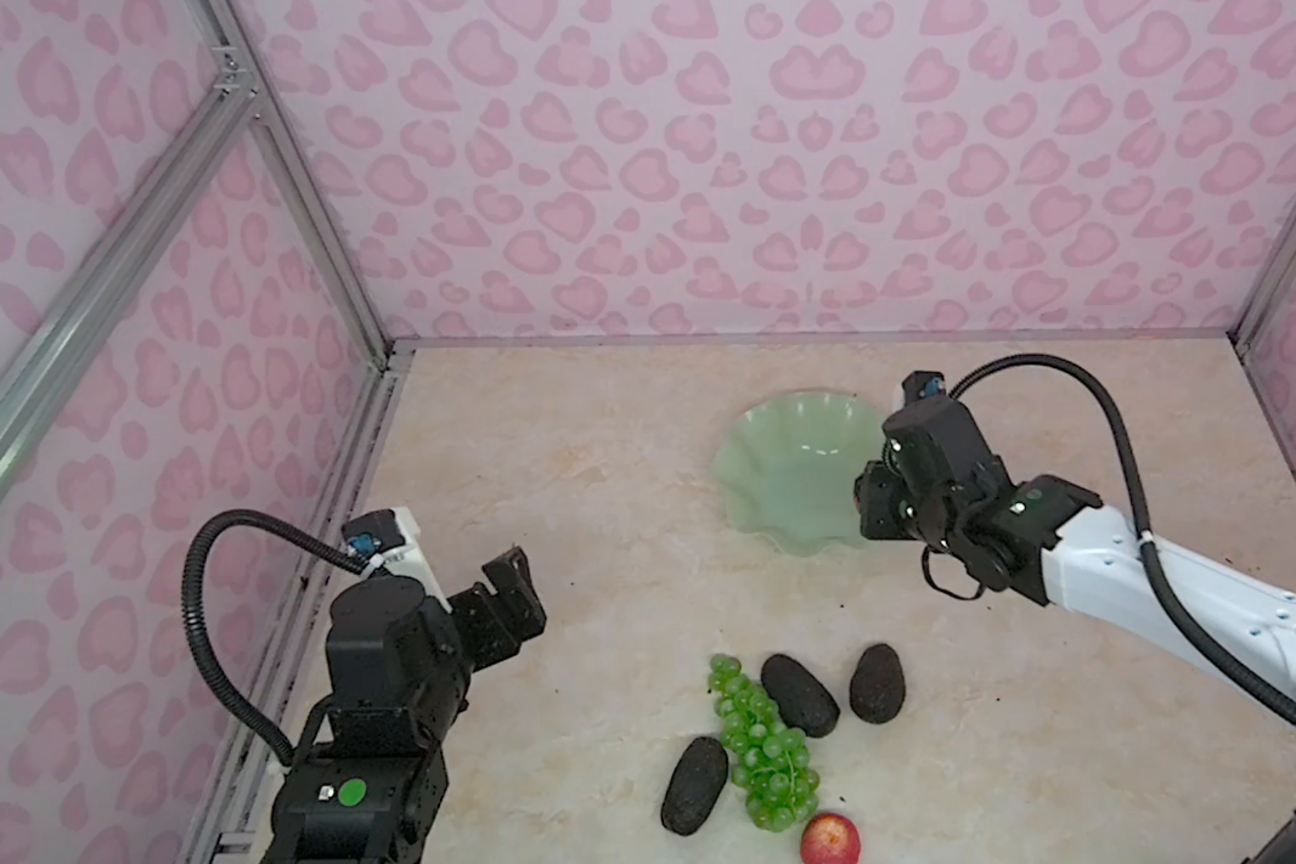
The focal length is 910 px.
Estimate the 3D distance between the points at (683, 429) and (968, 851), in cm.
57.1
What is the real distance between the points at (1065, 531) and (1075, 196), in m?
0.63
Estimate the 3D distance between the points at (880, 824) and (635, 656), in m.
0.29
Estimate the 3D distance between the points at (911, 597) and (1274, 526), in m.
0.43
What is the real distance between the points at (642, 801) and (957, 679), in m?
0.33
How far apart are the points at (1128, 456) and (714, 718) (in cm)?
48.5
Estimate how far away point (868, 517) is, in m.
0.78
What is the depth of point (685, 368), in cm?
120.6
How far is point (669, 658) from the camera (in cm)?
94.7
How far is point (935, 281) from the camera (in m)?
1.20
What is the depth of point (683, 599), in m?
0.99
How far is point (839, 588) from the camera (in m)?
0.99
